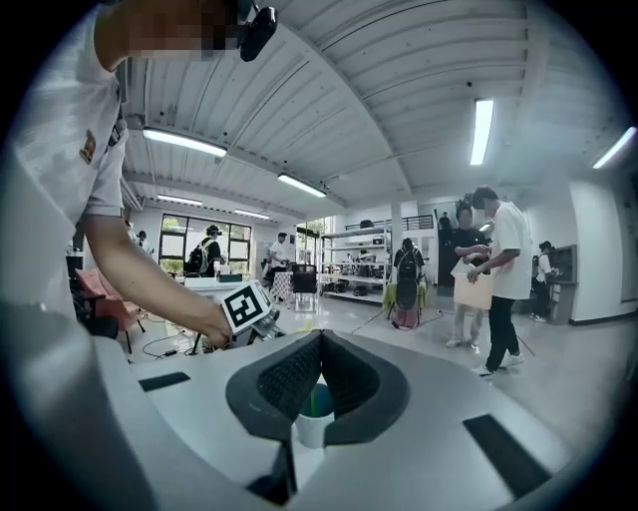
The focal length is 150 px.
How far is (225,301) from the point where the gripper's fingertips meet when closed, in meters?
0.215

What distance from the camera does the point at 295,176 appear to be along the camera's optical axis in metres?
3.010

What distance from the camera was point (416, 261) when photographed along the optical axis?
2002 mm

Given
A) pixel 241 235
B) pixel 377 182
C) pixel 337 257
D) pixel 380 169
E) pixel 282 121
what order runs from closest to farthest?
1. pixel 282 121
2. pixel 380 169
3. pixel 377 182
4. pixel 337 257
5. pixel 241 235

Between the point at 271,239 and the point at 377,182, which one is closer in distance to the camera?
the point at 377,182

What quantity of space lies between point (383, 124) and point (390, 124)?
98mm

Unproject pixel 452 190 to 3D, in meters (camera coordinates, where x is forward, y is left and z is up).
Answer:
(2.677, -3.032, 1.505)

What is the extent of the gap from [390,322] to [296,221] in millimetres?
4329

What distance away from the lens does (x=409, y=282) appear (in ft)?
6.583

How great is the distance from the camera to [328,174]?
298.3 cm

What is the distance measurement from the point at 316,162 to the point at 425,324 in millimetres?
3567

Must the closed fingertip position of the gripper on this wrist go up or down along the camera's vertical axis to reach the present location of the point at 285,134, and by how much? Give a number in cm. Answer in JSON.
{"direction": "up", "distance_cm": 187.0}

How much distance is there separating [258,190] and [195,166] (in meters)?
1.612

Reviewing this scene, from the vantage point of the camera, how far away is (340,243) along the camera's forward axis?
4854 mm

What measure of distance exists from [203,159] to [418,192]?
186.98 inches

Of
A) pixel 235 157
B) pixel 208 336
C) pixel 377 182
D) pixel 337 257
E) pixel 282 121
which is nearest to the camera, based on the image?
pixel 208 336

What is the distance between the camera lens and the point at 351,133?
184.8 centimetres

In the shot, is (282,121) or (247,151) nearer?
(282,121)

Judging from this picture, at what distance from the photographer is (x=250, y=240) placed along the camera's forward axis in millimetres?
5660

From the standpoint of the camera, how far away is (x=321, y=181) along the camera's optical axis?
326.4 centimetres

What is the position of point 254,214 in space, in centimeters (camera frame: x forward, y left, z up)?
(459.5, 217.2, 133.9)

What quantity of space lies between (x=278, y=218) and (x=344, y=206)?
7.896 feet

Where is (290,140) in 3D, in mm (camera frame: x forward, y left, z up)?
(2007, 481, 1804)

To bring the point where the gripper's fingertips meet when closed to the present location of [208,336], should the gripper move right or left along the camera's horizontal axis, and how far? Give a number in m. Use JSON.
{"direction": "left", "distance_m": 0.201}

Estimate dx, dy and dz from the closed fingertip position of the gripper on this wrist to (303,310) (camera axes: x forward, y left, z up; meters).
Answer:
(3.049, 0.378, -1.165)

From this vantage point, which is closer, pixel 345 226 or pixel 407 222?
pixel 345 226

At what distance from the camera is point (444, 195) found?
2.819 m
